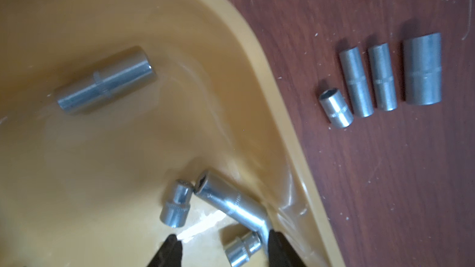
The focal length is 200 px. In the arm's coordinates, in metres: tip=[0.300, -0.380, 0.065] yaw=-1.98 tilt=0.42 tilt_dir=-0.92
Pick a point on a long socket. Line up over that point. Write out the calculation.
Long socket: pixel (230, 203)
Spot straight below the gripper: (216, 199)
Error right in the image ≈ 0.008 m
Error up in the image ≈ -0.004 m
Image right, in the arm's axes = (cos(yaw), sin(yaw)) = (cos(-1.98), sin(-1.98)) = (-0.398, -0.917)
Image up, in the arm's axes = (-sin(yaw), cos(yaw)) = (0.917, -0.398)
Move = error right · image right + error up · image up = 0.008 · (-0.398, -0.917) + (-0.004) · (0.917, -0.398) = (-0.007, -0.006) m
New position = tip + move = (0.300, -0.380) + (-0.007, -0.006) = (0.293, -0.386) m
Distance to move = √((-0.007)² + (-0.006)²) = 0.009 m
Lined up already (within 0.02 m)? 0.009 < 0.02, so yes
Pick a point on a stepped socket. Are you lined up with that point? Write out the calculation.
Stepped socket: pixel (105, 80)
Spot straight below the gripper: (216, 199)
Error right in the image ≈ -0.059 m
Error up in the image ≈ 0.068 m
Image right, in the arm's axes = (cos(yaw), sin(yaw)) = (cos(-1.98), sin(-1.98)) = (-0.398, -0.917)
Image up, in the arm's axes = (-sin(yaw), cos(yaw)) = (0.917, -0.398)
Move = error right · image right + error up · image up = -0.059 · (-0.398, -0.917) + 0.068 · (0.917, -0.398) = (0.086, 0.027) m
New position = tip + move = (0.300, -0.380) + (0.086, 0.027) = (0.386, -0.353) m
Distance to move = √(0.086² + 0.027²) = 0.090 m
Lined up (within 0.02 m)? 0.090 ≥ 0.02, so no
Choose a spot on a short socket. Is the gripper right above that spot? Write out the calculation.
Short socket: pixel (242, 249)
Spot straight below the gripper: (216, 199)
Error right in the image ≈ 0.017 m
Error up in the image ≈ -0.035 m
Image right, in the arm's axes = (cos(yaw), sin(yaw)) = (cos(-1.98), sin(-1.98)) = (-0.398, -0.917)
Image up, in the arm's axes = (-sin(yaw), cos(yaw)) = (0.917, -0.398)
Move = error right · image right + error up · image up = 0.017 · (-0.398, -0.917) + (-0.035) · (0.917, -0.398) = (-0.039, -0.002) m
New position = tip + move = (0.300, -0.380) + (-0.039, -0.002) = (0.261, -0.382) m
Distance to move = √((-0.039)² + (-0.002)²) = 0.039 m
Lined up (within 0.02 m)? 0.039 ≥ 0.02, so no
